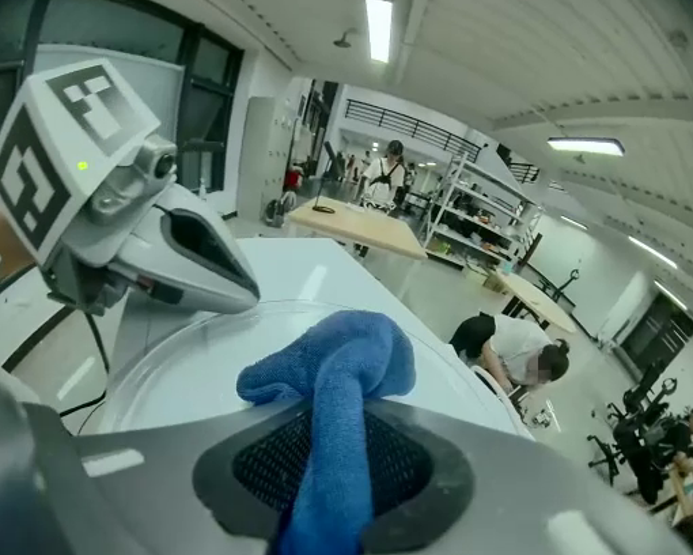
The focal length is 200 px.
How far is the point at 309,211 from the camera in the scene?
1.480 meters

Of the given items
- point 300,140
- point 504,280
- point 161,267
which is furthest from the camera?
point 300,140

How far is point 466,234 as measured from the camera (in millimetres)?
3881

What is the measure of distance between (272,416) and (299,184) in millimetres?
4653

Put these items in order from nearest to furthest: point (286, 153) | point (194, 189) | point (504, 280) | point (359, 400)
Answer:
point (359, 400)
point (504, 280)
point (194, 189)
point (286, 153)

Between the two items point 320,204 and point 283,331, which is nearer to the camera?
point 283,331

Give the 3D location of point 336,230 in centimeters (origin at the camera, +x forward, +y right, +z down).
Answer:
(134.1, -6.7, -31.2)

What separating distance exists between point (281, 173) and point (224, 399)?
148.65 inches

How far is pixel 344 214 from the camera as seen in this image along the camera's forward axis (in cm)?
165.8

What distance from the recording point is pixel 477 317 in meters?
1.398

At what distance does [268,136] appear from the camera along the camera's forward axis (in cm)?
239.9

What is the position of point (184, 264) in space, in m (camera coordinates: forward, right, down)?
(0.108, -0.102, -0.010)

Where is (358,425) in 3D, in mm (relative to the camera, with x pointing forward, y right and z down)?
(65, 5, 55)

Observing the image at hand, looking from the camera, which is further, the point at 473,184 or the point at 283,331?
the point at 473,184

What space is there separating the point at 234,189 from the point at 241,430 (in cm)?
350.1

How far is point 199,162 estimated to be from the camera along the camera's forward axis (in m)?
2.289

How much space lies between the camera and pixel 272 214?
2.867 meters

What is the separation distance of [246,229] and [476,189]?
155.53 inches

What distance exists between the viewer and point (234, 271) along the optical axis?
0.144m

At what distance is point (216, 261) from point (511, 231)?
4.559 meters

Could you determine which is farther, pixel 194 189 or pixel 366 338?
pixel 194 189

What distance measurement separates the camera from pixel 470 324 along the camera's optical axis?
1.362 m

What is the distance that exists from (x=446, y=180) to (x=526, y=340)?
324.2cm
